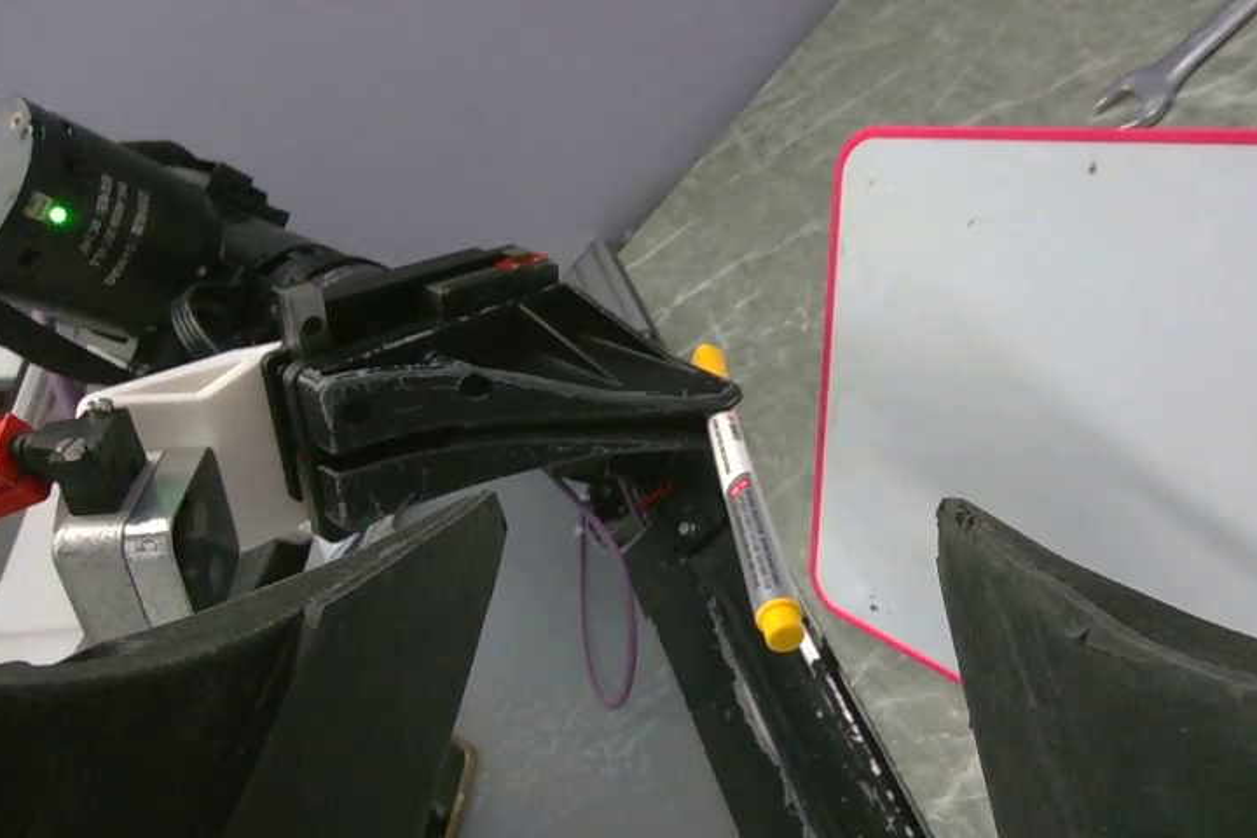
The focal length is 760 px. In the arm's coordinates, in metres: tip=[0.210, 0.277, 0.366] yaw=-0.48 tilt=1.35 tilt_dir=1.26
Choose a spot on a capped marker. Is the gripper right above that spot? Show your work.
Capped marker: at (749, 524)
Where the gripper would land: (1137, 661)
Gap right in the image ≈ -0.023 m
Gap up in the image ≈ 0.011 m
Image right, in the arm's axes = (cos(yaw), sin(yaw)) = (cos(-0.48), sin(-0.48)) = (0.887, -0.462)
Image up, in the arm's axes = (-sin(yaw), cos(yaw)) = (0.462, 0.887)
Move = gap right * image right + gap up * image up = -0.023 * (0.887, -0.462) + 0.011 * (0.462, 0.887) = (-0.015, 0.020) m
New position = tip + move = (0.210, 0.277) + (-0.015, 0.020) = (0.195, 0.297) m
Distance to move = sqrt((-0.015)^2 + 0.020^2) = 0.025 m
Lined up (within 0.02 m)? 0.025 >= 0.02, so no
